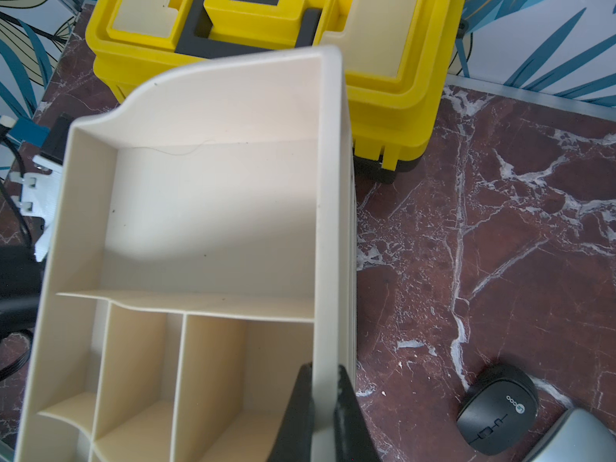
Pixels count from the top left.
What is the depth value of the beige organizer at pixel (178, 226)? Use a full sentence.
The camera sees the beige organizer at pixel (178, 226) at a depth of 16.1 cm.
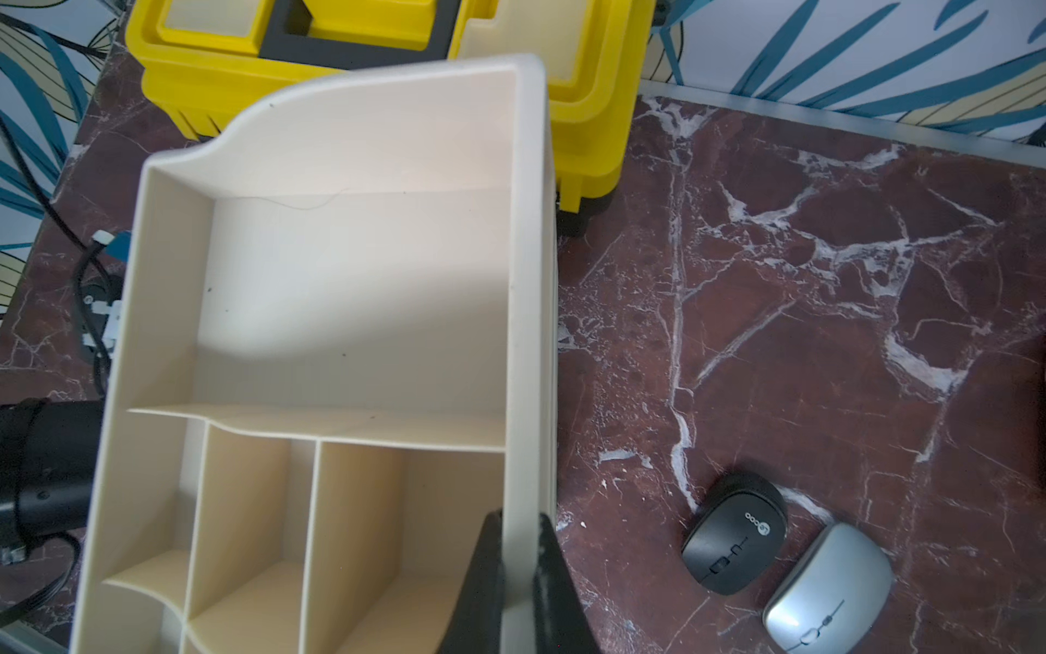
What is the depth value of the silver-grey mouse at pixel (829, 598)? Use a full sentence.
The camera sees the silver-grey mouse at pixel (829, 598) at a depth of 29.5 cm.
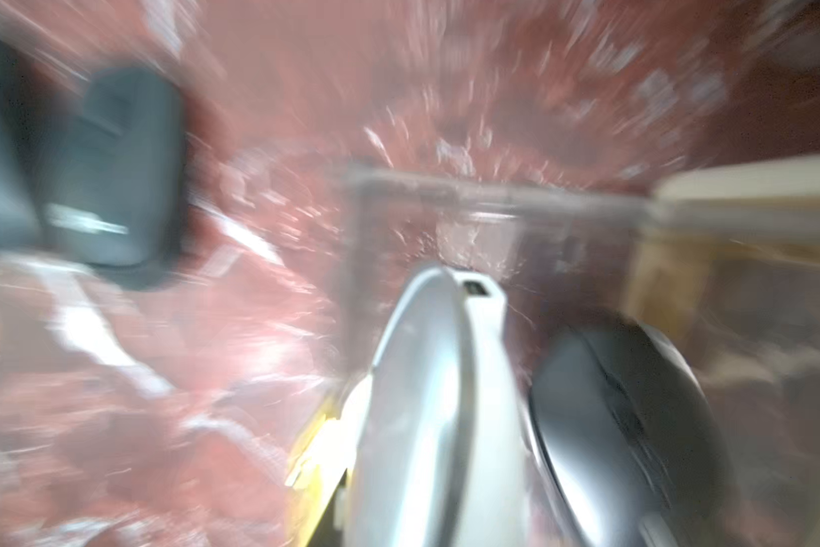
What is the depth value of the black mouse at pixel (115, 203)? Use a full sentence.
The camera sees the black mouse at pixel (115, 203) at a depth of 15.2 cm.
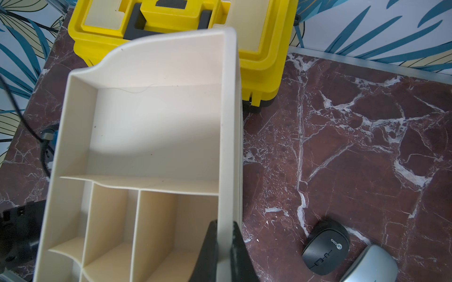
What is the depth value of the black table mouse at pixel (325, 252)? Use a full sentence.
The camera sees the black table mouse at pixel (325, 252) at a depth of 29.5 cm.
